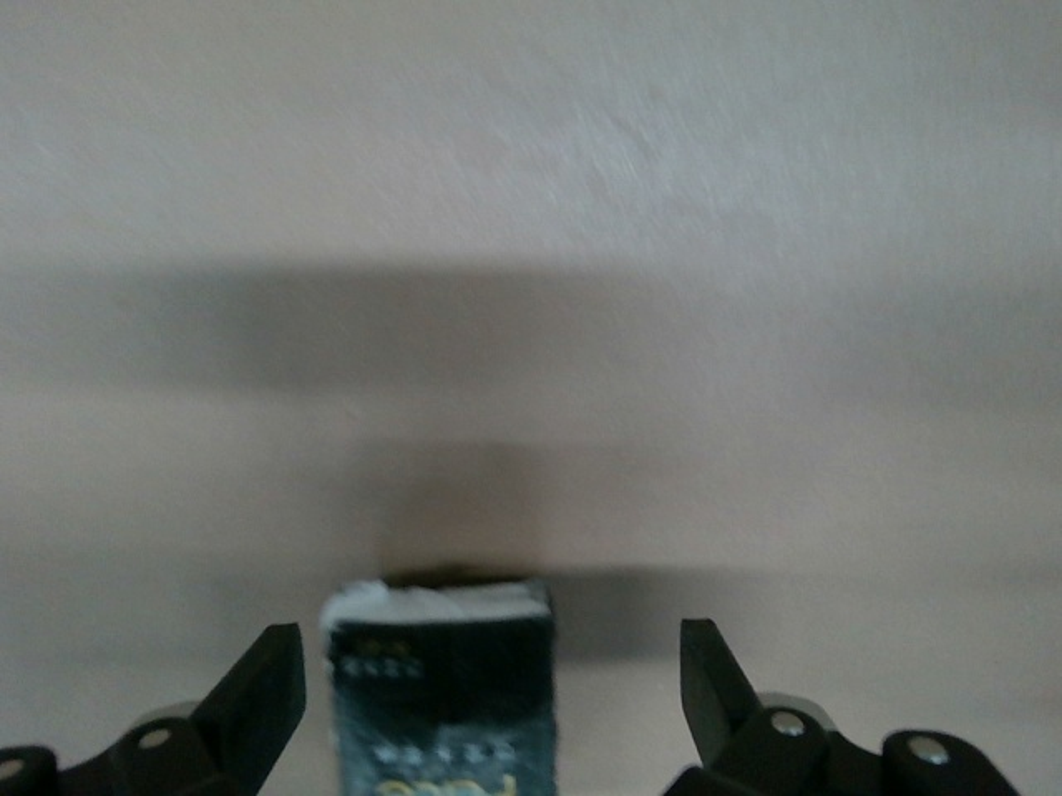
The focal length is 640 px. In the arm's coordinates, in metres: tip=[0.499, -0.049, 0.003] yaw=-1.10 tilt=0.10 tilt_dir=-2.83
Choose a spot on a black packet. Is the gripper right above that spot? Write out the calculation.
Black packet: pixel (440, 672)
Going straight down, the gripper lands at: (492, 634)
Error right in the picture ~ -0.010 m
Error up in the picture ~ 0.004 m
Picture right, in the arm's axes = (cos(yaw), sin(yaw)) = (cos(-1.10), sin(-1.10)) = (0.454, -0.891)
Picture up, in the arm's axes = (-sin(yaw), cos(yaw)) = (0.891, 0.454)
Move = error right * picture right + error up * picture up = -0.010 * (0.454, -0.891) + 0.004 * (0.891, 0.454) = (-0.001, 0.011) m
Target = tip + move = (0.499, -0.049) + (-0.001, 0.011) = (0.498, -0.038) m
Length of the move = sqrt((-0.001)**2 + 0.011**2) = 0.011 m
Lined up (within 0.02 m)? 0.011 < 0.02, so yes
